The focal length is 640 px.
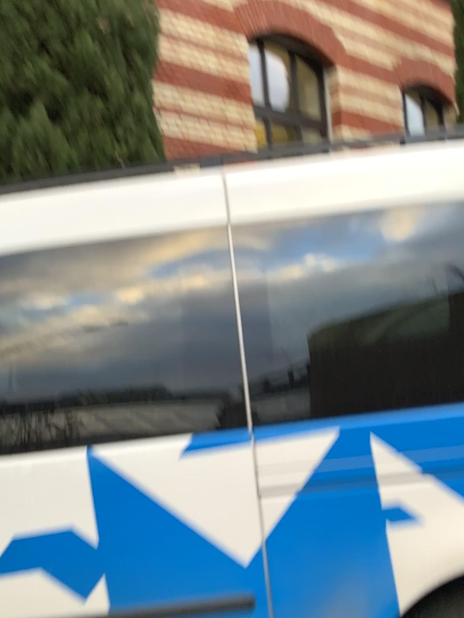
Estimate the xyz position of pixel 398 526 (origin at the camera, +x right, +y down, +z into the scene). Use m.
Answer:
(0.40, 0.52, 1.53)

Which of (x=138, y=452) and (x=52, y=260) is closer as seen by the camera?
(x=138, y=452)

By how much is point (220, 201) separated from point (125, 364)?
516mm

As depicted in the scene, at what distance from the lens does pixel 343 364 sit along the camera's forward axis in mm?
1573

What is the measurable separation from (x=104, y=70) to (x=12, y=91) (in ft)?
1.87

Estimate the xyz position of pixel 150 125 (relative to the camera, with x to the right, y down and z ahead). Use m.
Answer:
(-0.52, -1.18, 4.18)

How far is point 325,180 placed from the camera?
180 centimetres

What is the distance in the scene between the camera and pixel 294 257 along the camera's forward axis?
5.55ft

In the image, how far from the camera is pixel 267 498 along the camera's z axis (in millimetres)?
1545

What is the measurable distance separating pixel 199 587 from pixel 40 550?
40cm

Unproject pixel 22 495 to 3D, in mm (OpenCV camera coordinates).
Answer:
(-517, 459, 1574)

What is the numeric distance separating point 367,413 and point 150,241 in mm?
723

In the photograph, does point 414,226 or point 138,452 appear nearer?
point 138,452

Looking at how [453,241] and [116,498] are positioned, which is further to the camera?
[453,241]

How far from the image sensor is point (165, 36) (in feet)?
14.4

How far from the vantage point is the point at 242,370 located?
161 cm

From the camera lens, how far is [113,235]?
5.68ft

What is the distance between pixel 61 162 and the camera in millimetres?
3899

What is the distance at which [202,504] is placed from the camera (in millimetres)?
1548

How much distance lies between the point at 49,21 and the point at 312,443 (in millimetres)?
3429

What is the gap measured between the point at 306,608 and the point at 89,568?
1.75 ft
